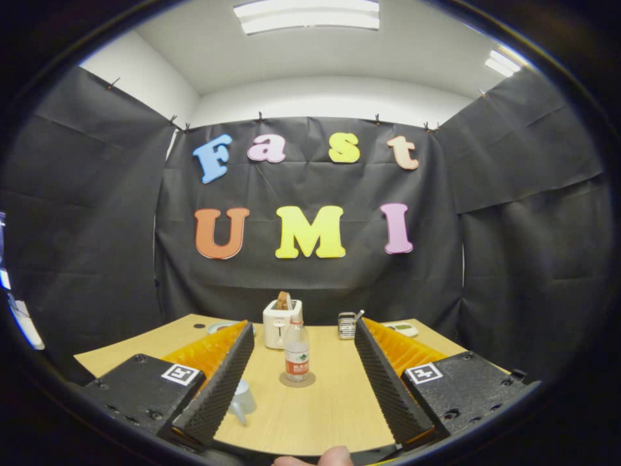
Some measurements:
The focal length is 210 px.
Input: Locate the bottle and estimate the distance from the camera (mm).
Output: [296, 352], 434mm
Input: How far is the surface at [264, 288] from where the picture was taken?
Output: 1013mm.
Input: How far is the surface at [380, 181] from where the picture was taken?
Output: 1125mm.
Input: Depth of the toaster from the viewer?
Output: 652mm.
